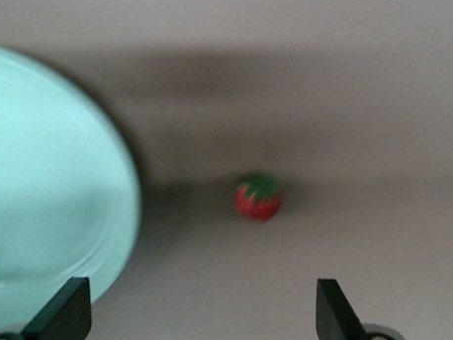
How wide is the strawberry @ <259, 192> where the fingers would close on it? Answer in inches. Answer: 1.3
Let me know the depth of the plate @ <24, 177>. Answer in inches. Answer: 9.9
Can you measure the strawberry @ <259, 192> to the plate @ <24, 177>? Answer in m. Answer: 0.157
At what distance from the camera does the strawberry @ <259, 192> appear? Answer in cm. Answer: 26.2
